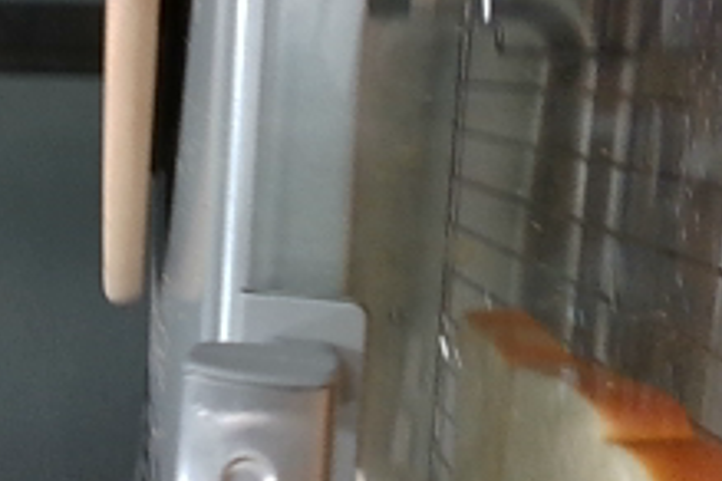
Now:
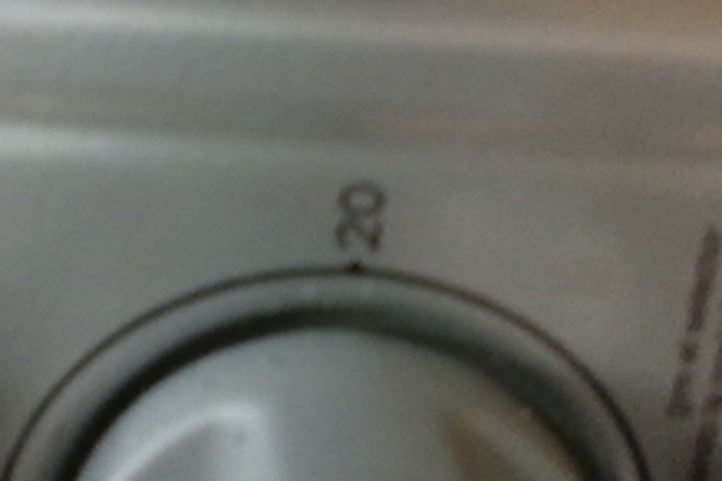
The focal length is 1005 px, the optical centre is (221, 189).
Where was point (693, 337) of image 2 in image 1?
out of view
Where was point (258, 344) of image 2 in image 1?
out of view
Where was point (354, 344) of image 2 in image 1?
out of view
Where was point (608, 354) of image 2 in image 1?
out of view
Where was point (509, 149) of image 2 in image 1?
out of view
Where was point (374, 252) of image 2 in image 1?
out of view
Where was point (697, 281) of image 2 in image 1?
out of view
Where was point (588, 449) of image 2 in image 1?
out of view
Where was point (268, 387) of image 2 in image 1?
out of view
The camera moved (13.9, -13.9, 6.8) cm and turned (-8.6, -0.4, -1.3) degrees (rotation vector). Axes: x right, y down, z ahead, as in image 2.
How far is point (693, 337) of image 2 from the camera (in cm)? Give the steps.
In image 1: out of view, so can't triangulate
Depth by eye ≈ 6.2 cm
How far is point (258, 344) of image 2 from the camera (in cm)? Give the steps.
In image 1: out of view, so can't triangulate
Depth by eye ≈ 6.2 cm
